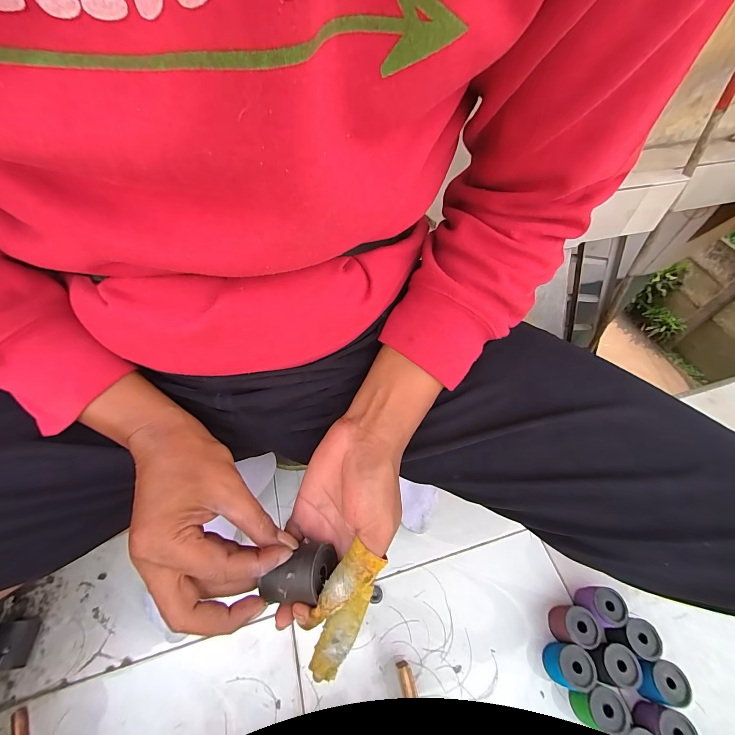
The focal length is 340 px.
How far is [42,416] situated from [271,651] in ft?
1.347

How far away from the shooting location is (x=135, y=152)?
0.432 ft

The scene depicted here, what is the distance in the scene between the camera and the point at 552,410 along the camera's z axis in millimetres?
290

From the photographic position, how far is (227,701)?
1.387ft

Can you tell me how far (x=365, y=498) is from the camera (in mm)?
255

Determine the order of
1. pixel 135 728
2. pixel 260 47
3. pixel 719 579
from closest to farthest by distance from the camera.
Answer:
pixel 260 47
pixel 719 579
pixel 135 728

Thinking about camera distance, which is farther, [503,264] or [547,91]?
[503,264]

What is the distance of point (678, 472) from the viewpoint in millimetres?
253

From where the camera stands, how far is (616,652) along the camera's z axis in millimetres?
436

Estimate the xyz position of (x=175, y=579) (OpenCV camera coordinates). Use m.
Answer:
(-0.132, 0.146, 0.234)

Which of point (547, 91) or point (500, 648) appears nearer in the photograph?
point (547, 91)

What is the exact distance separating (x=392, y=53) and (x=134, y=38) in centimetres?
9.5

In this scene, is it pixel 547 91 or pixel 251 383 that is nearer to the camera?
pixel 547 91

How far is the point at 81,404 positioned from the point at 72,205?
16.1 centimetres

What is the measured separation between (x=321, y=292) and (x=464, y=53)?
0.476 ft

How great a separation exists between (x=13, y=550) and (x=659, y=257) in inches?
112.56

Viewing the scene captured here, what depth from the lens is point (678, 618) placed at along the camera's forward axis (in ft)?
1.609

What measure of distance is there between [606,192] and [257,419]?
1.146 ft

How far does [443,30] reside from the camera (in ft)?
0.444

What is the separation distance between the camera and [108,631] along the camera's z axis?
1.508ft

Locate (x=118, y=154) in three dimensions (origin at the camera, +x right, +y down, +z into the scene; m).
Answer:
(-0.097, -0.083, 0.133)

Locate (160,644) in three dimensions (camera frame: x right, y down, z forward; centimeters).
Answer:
(-27.1, 36.3, 44.5)

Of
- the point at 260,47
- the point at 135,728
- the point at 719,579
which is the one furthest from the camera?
the point at 135,728
